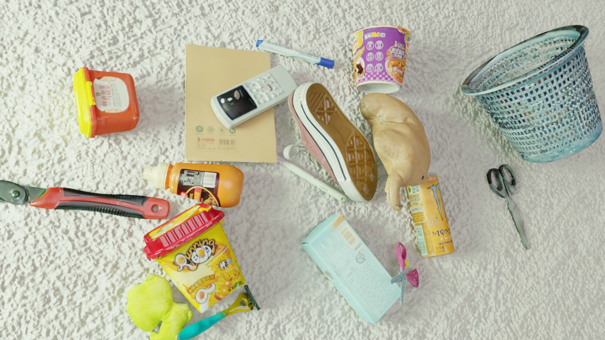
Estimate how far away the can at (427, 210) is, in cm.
77.8
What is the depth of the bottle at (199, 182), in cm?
66.3
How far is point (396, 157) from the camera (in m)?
0.688
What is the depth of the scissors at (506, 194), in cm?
86.6
